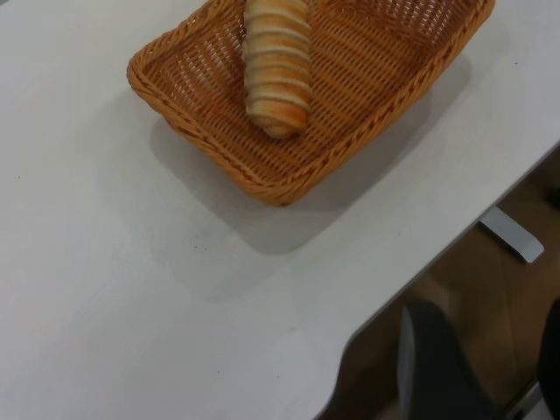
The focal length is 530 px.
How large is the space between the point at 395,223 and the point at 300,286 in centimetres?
10.3

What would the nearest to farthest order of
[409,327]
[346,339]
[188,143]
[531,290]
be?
[409,327]
[346,339]
[188,143]
[531,290]

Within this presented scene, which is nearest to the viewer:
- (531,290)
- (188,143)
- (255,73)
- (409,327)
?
(409,327)

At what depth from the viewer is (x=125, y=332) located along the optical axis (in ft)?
1.476

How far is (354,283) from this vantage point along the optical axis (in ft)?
1.491

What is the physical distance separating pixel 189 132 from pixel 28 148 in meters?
0.226

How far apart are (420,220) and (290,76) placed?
0.567 ft

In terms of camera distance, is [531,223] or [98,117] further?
[531,223]

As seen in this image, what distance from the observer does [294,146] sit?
1.650 ft

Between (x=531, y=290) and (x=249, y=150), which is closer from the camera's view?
(x=249, y=150)

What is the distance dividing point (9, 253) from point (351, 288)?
31.1 centimetres

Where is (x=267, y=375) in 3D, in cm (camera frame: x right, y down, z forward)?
(-1.4, 12.6, 42.5)

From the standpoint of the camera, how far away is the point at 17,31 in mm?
632

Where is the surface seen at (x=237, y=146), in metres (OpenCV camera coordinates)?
(-0.046, -0.066, 0.507)

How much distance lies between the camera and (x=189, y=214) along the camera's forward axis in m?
0.497

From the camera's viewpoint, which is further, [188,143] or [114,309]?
[188,143]

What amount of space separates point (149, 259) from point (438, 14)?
14.17 inches

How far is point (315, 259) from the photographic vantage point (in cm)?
46.8

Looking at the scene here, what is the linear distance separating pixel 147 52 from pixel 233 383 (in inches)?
11.39

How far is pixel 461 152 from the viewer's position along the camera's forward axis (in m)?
0.507

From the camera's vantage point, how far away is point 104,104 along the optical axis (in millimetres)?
566

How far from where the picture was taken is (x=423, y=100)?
1.765 feet

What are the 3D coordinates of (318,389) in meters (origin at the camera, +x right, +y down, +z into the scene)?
(0.026, 0.134, 0.417)
